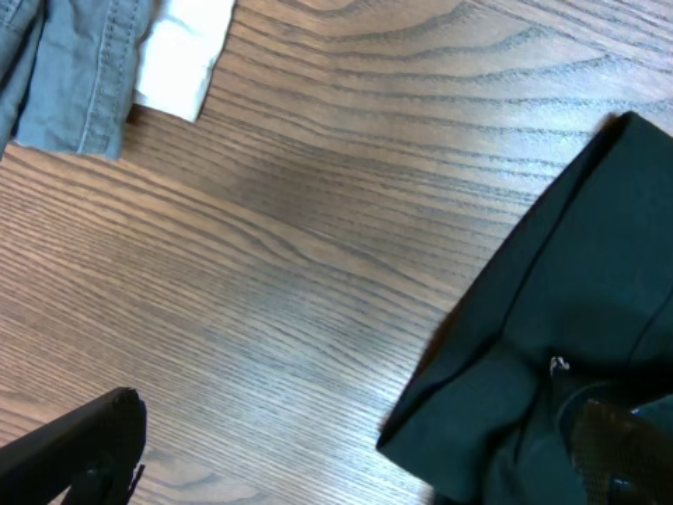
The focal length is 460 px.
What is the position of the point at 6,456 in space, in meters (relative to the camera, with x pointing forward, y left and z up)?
(0.066, 0.046, -0.029)

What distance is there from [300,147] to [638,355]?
0.188 meters

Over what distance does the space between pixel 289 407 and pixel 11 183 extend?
192mm

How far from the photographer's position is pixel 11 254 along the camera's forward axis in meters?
0.263

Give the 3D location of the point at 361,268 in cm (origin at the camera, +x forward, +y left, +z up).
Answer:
(22.8, -1.3, -0.8)

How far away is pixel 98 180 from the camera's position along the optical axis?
0.794 ft

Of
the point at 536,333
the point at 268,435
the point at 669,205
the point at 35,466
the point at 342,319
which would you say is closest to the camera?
the point at 35,466

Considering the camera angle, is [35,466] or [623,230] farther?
[623,230]

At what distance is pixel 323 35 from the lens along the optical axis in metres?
0.204

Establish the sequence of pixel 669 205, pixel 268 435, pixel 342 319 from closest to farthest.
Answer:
pixel 669 205 < pixel 342 319 < pixel 268 435

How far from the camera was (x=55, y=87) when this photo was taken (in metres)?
0.183

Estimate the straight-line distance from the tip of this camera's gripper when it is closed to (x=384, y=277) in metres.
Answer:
0.135

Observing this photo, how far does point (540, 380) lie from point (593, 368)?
27mm

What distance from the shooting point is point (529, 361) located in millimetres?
215

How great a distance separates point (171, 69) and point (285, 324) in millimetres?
133

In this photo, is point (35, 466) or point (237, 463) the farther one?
point (237, 463)

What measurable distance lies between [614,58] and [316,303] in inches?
6.92

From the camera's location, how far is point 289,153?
0.220 meters

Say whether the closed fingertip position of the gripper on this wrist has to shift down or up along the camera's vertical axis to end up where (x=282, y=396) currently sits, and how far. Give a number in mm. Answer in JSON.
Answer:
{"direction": "down", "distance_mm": 46}

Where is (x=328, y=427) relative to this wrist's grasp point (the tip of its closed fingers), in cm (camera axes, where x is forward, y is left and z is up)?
(15.9, 0.9, -6.3)

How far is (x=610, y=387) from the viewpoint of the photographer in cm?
19.8

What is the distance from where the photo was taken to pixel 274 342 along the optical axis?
0.247 m

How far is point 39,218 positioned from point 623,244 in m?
0.294

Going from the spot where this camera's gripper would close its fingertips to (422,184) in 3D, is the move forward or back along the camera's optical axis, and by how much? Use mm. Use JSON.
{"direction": "forward", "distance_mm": 117}

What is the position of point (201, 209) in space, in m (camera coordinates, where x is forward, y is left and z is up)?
(0.236, 0.068, 0.022)

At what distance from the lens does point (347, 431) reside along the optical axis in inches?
9.94
